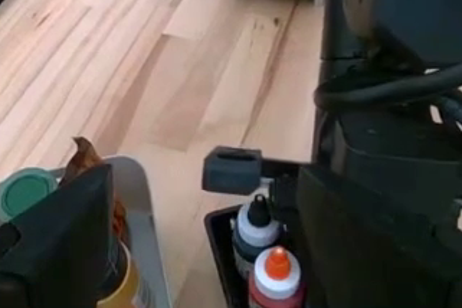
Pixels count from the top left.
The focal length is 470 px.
The gripper's vertical error to the bottle @ (275, 288), expressed in its own frame, is 13.6cm down.
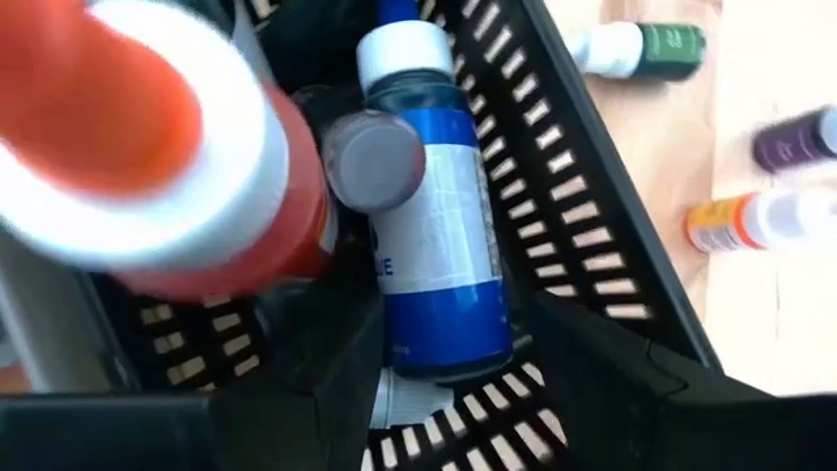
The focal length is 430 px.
The gripper's vertical error to the blue food-colour bottle @ (440, 280), expressed in its own frame, is 1.0cm up.
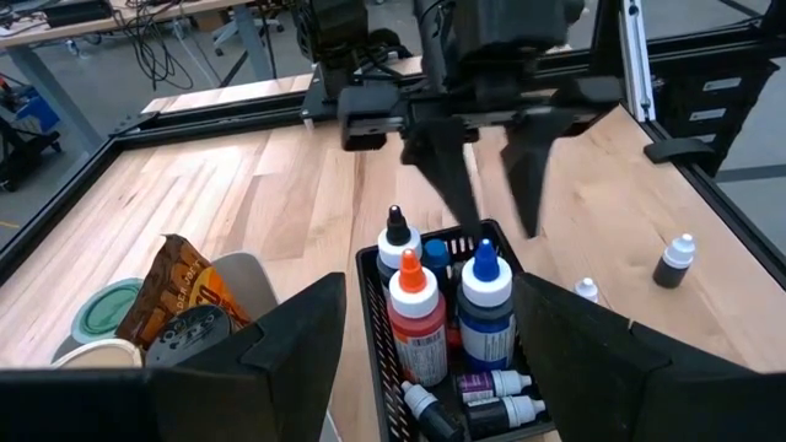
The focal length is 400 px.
The gripper's vertical error to the orange-tipped bottle @ (415, 302), expressed in its own frame, is 5.7cm down.
